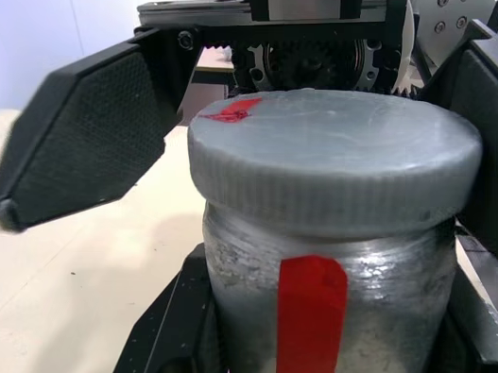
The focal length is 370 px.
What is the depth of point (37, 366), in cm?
23.4
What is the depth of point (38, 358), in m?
0.240
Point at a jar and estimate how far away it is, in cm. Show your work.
Pixel: (333, 354)
Endpoints: (209, 269), (455, 269)
Size in pixels = 455 − 209 = 246 px
Real size ≈ 4.2 cm
Depth = focal length × real size / size in pixels = 370 × 4.2 / 246 = 6.3 cm
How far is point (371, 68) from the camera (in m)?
0.116
